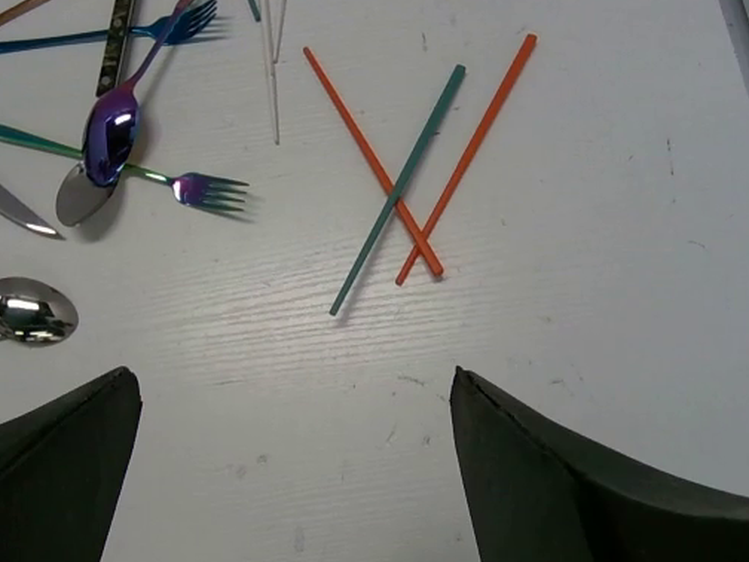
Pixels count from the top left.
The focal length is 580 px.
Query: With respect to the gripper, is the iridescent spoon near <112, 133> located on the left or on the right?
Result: left
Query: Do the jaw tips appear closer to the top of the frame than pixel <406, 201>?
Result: no
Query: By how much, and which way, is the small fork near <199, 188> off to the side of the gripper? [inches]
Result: 3.0 left
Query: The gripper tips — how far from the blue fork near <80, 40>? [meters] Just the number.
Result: 0.397
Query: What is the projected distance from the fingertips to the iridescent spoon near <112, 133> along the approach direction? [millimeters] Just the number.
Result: 260
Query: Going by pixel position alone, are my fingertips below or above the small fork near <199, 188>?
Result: below
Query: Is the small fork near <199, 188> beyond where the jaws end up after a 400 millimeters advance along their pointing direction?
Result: no
